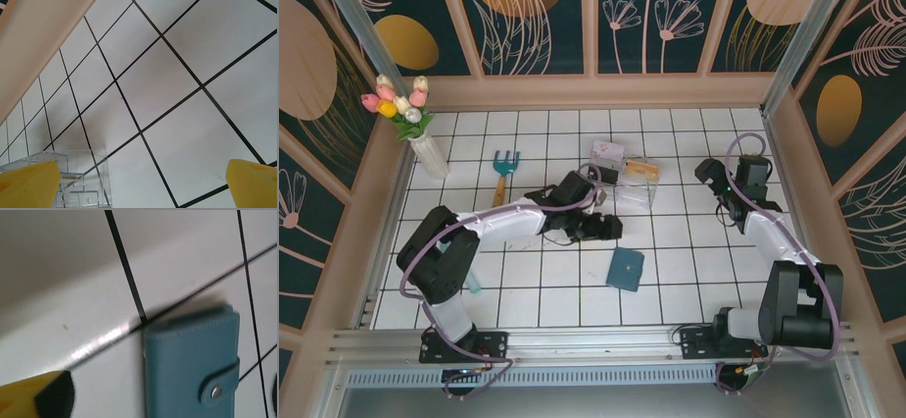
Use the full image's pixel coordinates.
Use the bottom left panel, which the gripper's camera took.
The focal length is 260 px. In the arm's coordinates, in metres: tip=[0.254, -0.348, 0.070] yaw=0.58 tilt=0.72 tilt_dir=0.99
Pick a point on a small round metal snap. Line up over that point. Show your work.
Small round metal snap: at (214, 392)
Spot straight below the gripper: (102, 335)
Offset right in the image ≈ 0.070 m
Offset up in the image ≈ -0.053 m
Image right, in the arm's axes = (cos(yaw), sin(yaw)) = (cos(0.58), sin(0.58)) = (0.836, 0.548)
Image up, in the arm's axes = (-sin(yaw), cos(yaw)) = (-0.548, 0.836)
Move = offset right * image right + offset up * image up = 0.070 * (0.836, 0.548) + (-0.053) * (-0.548, 0.836) = (0.088, -0.006) m
Goal = tip + move = (0.254, -0.348) + (0.088, -0.006) = (0.342, -0.354) m
Distance to move = sqrt(0.088^2 + (-0.006)^2) = 0.088 m
Lined up already (within 0.02 m)? 0.088 >= 0.02, so no
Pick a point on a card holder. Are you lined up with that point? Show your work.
Card holder: at (190, 382)
Spot straight below the gripper: (102, 335)
Offset right in the image ≈ 0.051 m
Offset up in the image ≈ -0.041 m
Image right, in the arm's axes = (cos(yaw), sin(yaw)) = (cos(0.58), sin(0.58)) = (0.836, 0.548)
Image up, in the arm's axes = (-sin(yaw), cos(yaw)) = (-0.548, 0.836)
Move = offset right * image right + offset up * image up = 0.051 * (0.836, 0.548) + (-0.041) * (-0.548, 0.836) = (0.065, -0.006) m
Goal = tip + move = (0.254, -0.348) + (0.065, -0.006) = (0.319, -0.354) m
Distance to move = sqrt(0.065^2 + (-0.006)^2) = 0.065 m
Lined up (within 0.02 m)? 0.065 >= 0.02, so no
